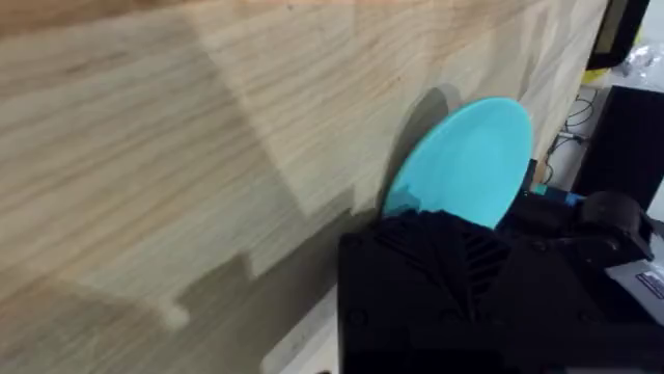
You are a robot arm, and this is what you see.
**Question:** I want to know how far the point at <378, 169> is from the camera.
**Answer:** About 18 cm

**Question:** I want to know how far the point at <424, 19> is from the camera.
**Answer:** About 17 cm

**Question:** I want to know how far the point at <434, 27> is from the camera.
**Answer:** About 18 cm

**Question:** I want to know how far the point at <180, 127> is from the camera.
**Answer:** About 9 cm

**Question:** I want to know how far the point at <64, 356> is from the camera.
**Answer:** About 8 cm

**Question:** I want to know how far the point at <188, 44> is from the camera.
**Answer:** About 8 cm

